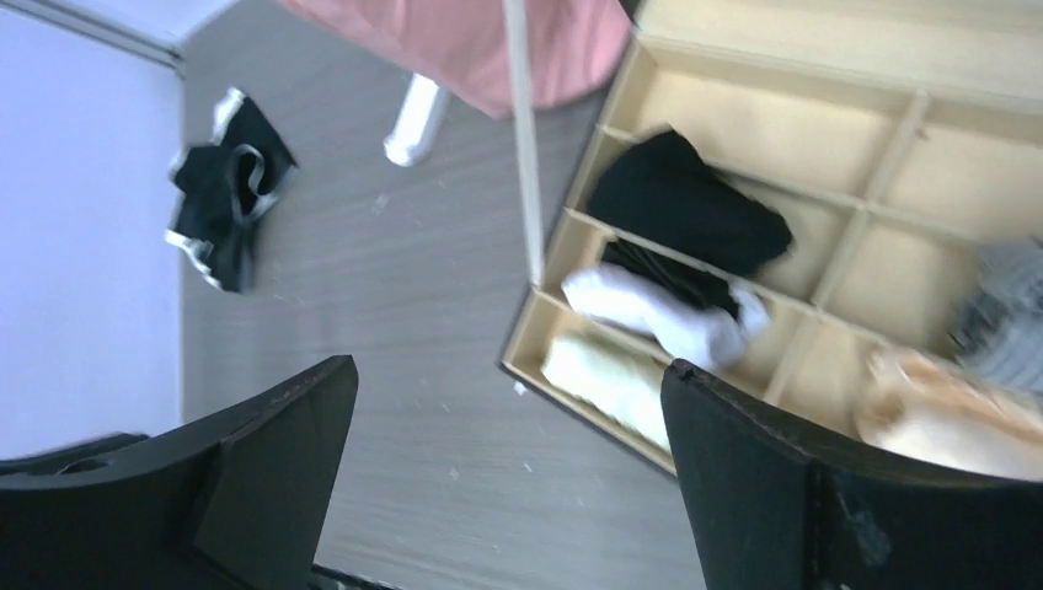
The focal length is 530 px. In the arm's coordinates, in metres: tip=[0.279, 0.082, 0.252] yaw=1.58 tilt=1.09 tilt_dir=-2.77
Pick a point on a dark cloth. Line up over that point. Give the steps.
Dark cloth: pixel (661, 197)
Going straight down, the gripper lands at: (716, 361)
Offset right in the image ≈ -0.008 m
Offset up in the image ≈ 0.093 m
Image right, in the arm's axes = (cos(yaw), sin(yaw)) = (cos(1.58), sin(1.58)) = (-0.009, 1.000)
Image up, in the arm's axes = (-sin(yaw), cos(yaw)) = (-1.000, -0.009)
Move = offset right · image right + offset up · image up = -0.008 · (-0.009, 1.000) + 0.093 · (-1.000, -0.009) = (-0.093, -0.009) m
Target = tip + move = (0.279, 0.082) + (-0.093, -0.009) = (0.186, 0.073) m
Distance to move = √((-0.093)² + (-0.009)²) = 0.093 m
Lined up before moving (within 0.02 m)? 0.093 ≥ 0.02, so no
